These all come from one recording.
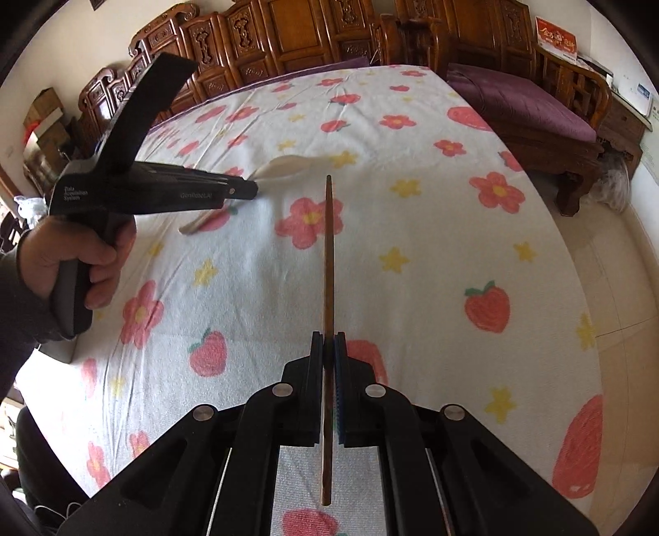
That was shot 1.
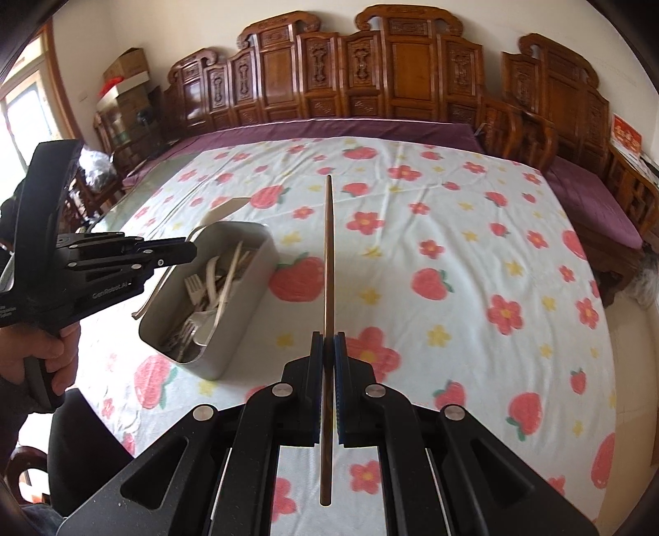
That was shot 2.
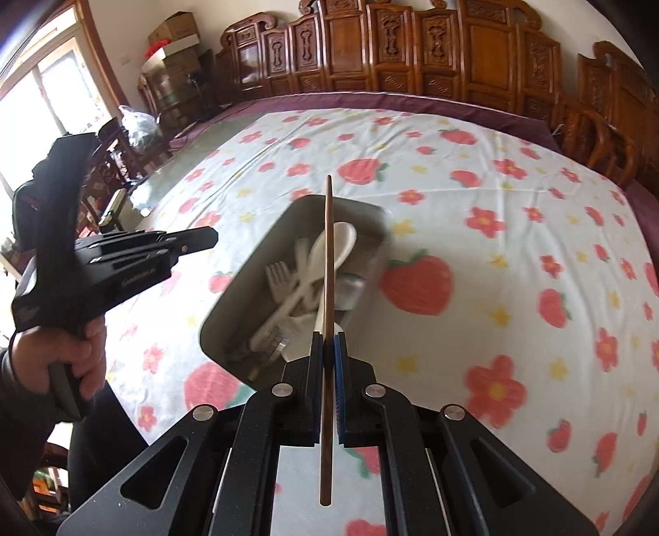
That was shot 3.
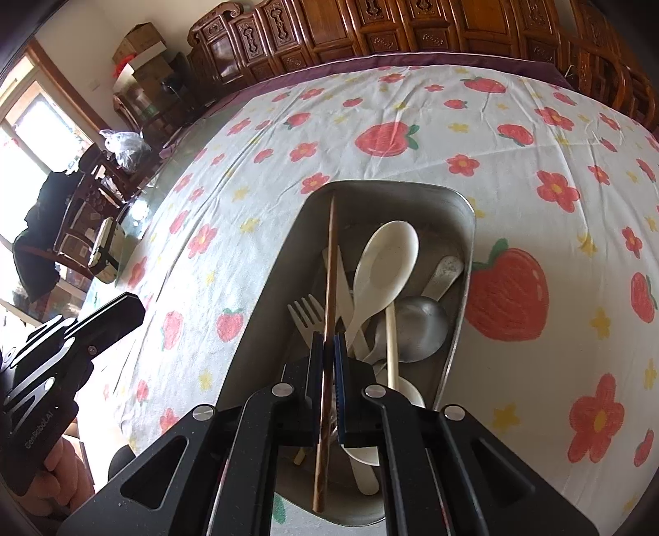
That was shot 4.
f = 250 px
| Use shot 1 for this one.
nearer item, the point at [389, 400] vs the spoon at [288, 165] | point at [389, 400] |
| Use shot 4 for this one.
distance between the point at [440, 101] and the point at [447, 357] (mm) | 347 |
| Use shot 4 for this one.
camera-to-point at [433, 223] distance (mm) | 177 |
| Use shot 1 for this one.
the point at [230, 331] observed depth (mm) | 163 |
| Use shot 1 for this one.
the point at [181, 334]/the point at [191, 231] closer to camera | point at [181, 334] |
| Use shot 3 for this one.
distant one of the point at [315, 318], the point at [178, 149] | point at [178, 149] |
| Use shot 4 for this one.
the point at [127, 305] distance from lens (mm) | 103 |
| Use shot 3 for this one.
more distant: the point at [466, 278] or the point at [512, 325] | point at [466, 278] |
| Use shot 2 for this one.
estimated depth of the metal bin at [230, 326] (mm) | 258 |
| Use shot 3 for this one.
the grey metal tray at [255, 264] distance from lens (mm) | 255 |
